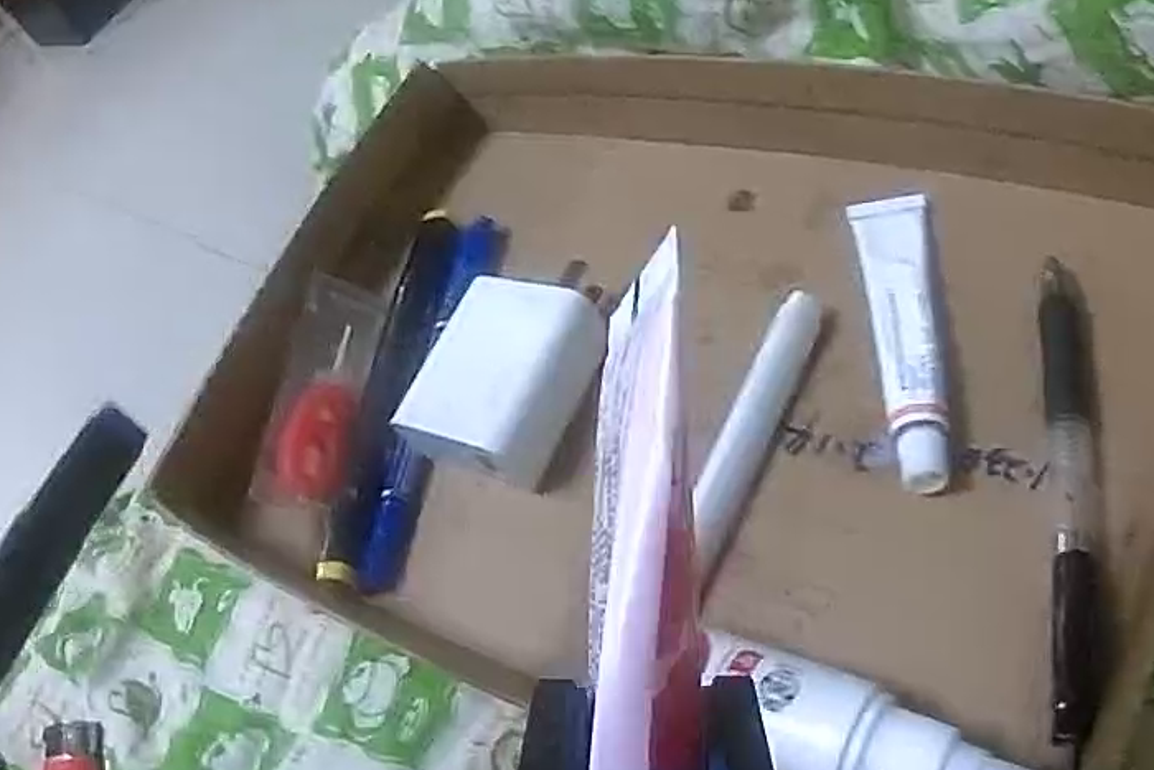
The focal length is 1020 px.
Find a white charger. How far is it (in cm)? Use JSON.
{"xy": [503, 378], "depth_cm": 29.0}
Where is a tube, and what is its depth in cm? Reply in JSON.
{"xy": [887, 230], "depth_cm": 29.1}
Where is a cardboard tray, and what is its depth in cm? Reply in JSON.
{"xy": [586, 155], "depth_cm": 36.8}
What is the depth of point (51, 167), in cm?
184.7
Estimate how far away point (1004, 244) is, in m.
0.28
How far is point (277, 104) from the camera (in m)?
1.56
